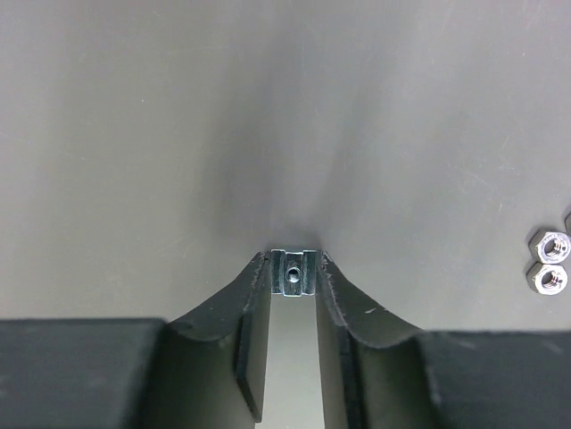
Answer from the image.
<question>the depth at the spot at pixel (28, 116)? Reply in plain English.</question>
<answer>14.0cm from the camera.</answer>
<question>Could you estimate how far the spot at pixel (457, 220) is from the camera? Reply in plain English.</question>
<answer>Looks like 14.7cm.</answer>
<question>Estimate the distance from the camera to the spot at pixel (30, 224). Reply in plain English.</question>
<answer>That's 14.8cm.</answer>
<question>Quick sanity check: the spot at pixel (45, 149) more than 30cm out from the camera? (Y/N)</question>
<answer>N</answer>
